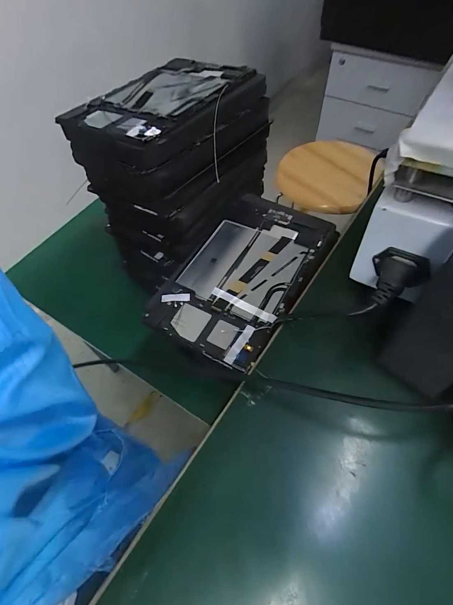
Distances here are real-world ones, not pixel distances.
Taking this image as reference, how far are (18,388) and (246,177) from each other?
1.378ft

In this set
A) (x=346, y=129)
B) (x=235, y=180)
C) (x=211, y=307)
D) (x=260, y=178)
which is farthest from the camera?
(x=346, y=129)

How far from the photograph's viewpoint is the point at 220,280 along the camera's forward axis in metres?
0.39

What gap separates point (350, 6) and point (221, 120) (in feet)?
2.82

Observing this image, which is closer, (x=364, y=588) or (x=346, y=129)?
(x=364, y=588)

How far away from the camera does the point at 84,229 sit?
67.0cm

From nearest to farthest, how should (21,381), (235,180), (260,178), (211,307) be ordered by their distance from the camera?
(21,381) < (211,307) < (235,180) < (260,178)

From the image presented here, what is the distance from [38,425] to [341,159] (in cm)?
85.7

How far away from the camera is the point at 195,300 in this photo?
379 mm

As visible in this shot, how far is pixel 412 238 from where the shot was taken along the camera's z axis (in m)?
0.22

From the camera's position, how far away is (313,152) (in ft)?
2.73

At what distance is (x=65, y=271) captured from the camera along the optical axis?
68.4 cm

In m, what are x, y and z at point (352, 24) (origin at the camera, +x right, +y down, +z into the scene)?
(0.379, -0.833, 0.911)

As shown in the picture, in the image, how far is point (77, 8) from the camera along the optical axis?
0.94 meters

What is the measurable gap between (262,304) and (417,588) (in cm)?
48.9

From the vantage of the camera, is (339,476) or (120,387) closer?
(339,476)

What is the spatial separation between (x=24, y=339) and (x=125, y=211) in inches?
9.52

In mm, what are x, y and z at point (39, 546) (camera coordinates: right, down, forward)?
(-186, 243, 303)

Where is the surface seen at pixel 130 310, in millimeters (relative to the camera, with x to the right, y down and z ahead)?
(-227, 19, 719)

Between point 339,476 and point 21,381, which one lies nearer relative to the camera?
point 21,381

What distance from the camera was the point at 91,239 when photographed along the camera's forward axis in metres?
0.67

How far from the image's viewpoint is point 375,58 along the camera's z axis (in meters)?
0.87

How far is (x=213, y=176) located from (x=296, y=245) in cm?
14.5
